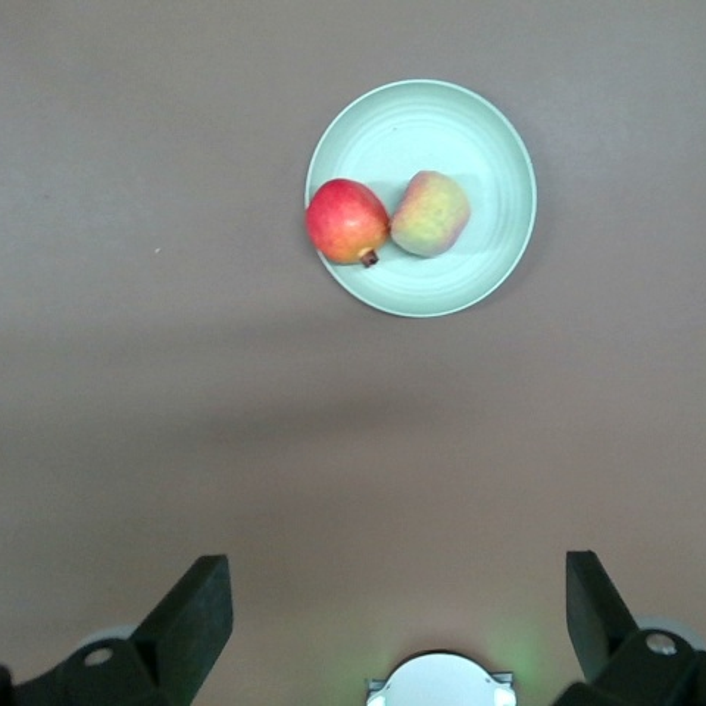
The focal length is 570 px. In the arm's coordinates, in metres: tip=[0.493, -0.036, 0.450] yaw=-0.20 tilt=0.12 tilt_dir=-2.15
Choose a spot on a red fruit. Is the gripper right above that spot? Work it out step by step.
Red fruit: pixel (346, 216)
Where the gripper would land: (440, 318)
Offset right in the picture ≈ -0.082 m
Offset up in the picture ≈ 0.101 m
Picture right, in the arm's axes = (cos(yaw), sin(yaw)) = (cos(-0.20), sin(-0.20)) = (0.980, -0.199)
Picture up, in the arm's axes = (-sin(yaw), cos(yaw)) = (0.199, 0.980)
Move = offset right × picture right + offset up × picture up = -0.082 × (0.980, -0.199) + 0.101 × (0.199, 0.980) = (-0.060, 0.115) m
New position = tip + move = (0.493, -0.036) + (-0.060, 0.115) = (0.433, 0.079) m
Distance to move = √((-0.060)² + 0.115²) = 0.130 m
Lined up (within 0.02 m)? 0.130 ≥ 0.02, so no
